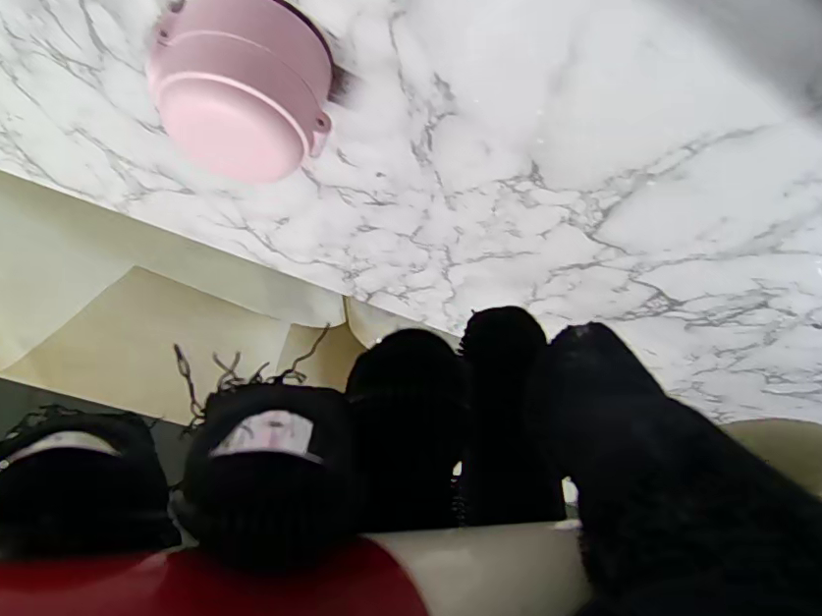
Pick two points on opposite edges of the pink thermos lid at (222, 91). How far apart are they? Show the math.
Physical size ≈ 6.8 cm
Edge pixels: (150, 91), (328, 91)
Apparent size = 328 − 150 = 178 px
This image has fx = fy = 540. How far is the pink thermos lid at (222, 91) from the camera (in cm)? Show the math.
Distance from the camera = focal length × physical size / apparent size = 540 × 6.8 / 178 = 20.6 cm
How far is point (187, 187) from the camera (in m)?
0.373
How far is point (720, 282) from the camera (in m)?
0.326
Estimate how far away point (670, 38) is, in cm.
17.5
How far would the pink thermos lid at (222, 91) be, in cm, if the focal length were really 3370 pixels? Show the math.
Distance from the camera = focal length × physical size / apparent size = 3370 × 6.8 / 178 = 128.7 cm
